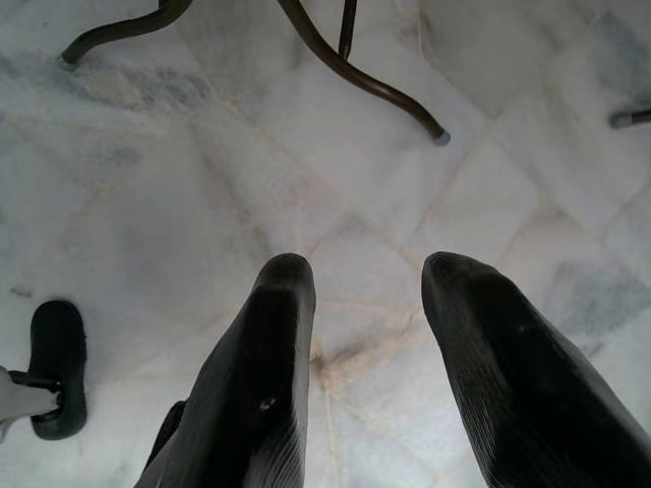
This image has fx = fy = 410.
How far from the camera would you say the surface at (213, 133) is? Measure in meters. 0.682 m.
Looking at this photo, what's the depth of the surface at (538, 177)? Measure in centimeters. 73.7 cm.
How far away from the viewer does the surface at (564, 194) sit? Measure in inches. 29.1 in.
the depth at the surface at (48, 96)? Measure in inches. 26.2 in.
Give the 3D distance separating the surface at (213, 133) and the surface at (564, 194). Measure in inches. 24.9 in.
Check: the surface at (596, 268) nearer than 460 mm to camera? No.
